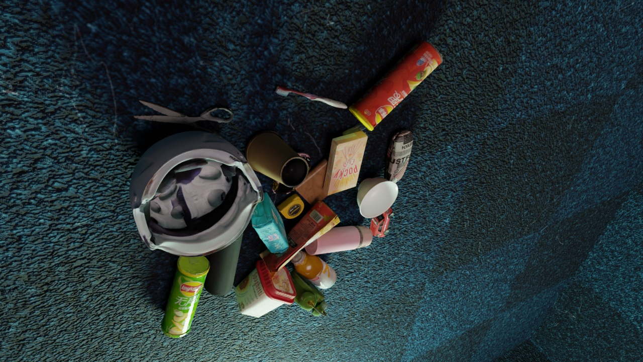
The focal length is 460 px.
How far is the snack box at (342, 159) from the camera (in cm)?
106.9
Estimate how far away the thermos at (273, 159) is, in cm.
91.3
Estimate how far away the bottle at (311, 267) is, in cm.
126.2
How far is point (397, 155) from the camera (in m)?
1.16
